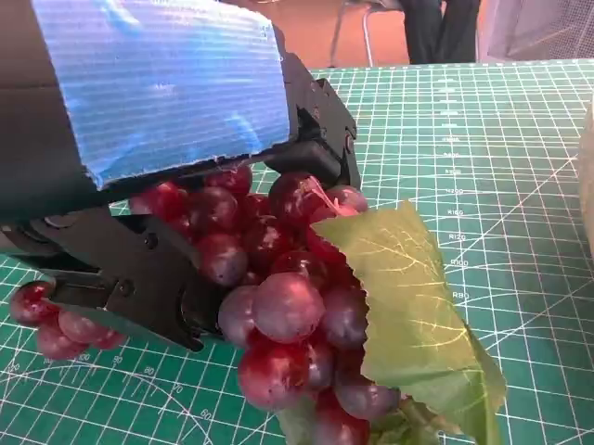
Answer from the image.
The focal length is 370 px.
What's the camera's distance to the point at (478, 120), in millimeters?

Maybe 226mm.

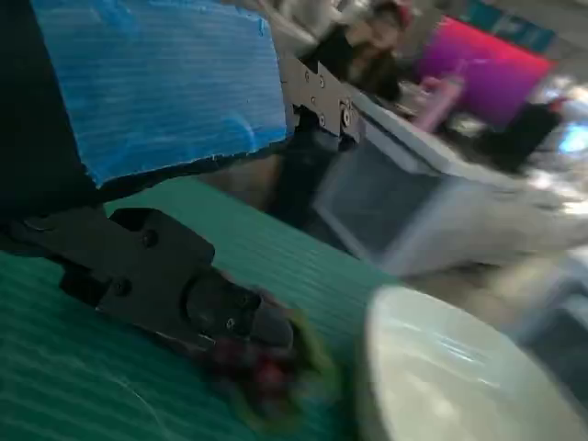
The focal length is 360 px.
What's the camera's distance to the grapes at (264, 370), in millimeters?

Maybe 238mm.

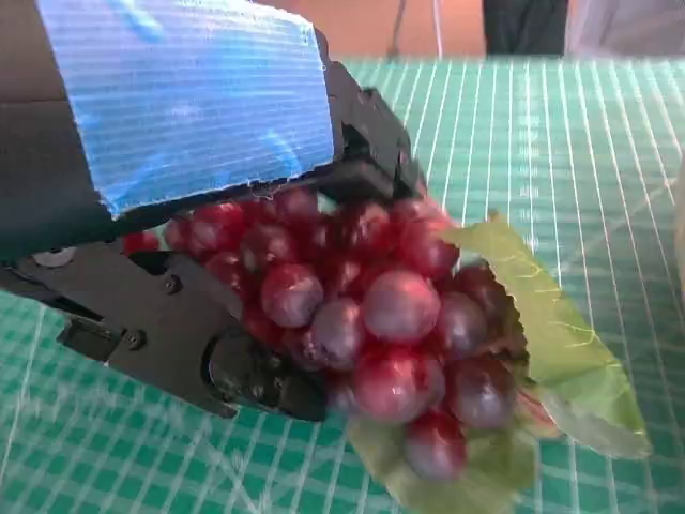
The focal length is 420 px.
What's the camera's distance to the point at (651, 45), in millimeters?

Maybe 1517mm.

